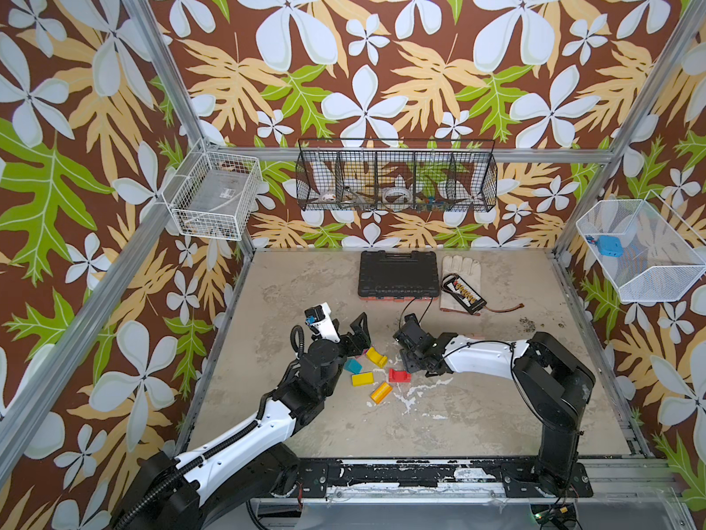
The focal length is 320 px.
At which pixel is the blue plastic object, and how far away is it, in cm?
(608, 245), 87.5 cm
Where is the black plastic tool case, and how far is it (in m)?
(414, 274), 1.103 m
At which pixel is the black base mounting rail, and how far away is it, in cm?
(312, 478), 75.0 cm
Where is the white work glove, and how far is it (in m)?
(469, 270), 1.149 m
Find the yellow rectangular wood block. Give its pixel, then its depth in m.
(367, 378), 0.906 m
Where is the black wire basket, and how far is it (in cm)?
(352, 175), 99.4 cm
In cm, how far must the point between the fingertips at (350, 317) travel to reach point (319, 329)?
12.3
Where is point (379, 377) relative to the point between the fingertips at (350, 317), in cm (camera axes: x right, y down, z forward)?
6.9, 18.2, 11.4
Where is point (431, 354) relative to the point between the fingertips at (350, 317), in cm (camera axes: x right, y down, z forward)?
18.4, 6.6, -11.6
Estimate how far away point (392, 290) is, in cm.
104.5
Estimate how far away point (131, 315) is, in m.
0.685
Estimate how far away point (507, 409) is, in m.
0.865
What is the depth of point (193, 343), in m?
0.911
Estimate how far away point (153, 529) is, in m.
0.400
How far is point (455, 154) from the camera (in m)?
0.925
